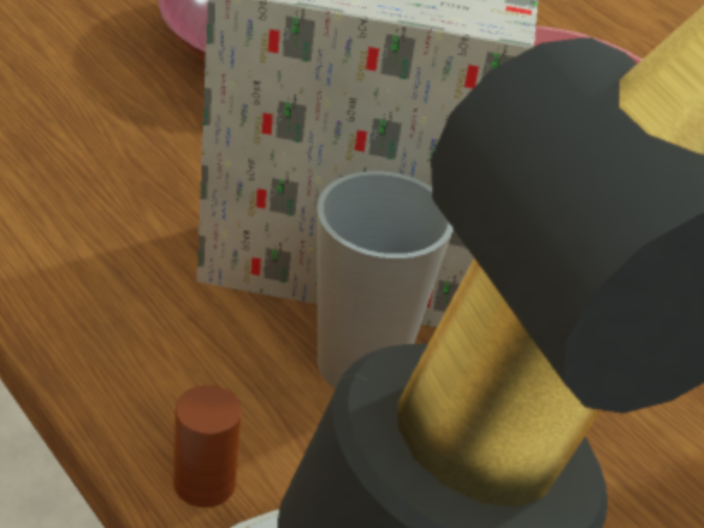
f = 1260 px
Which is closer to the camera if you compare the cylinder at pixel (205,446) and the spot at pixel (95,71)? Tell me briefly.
The cylinder at pixel (205,446), it seems.

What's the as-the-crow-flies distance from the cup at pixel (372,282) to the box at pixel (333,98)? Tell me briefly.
Close to 10.1cm.

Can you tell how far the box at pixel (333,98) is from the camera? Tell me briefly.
About 65.5cm from the camera.

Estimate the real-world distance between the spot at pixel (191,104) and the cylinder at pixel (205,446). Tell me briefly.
approx 36.1cm

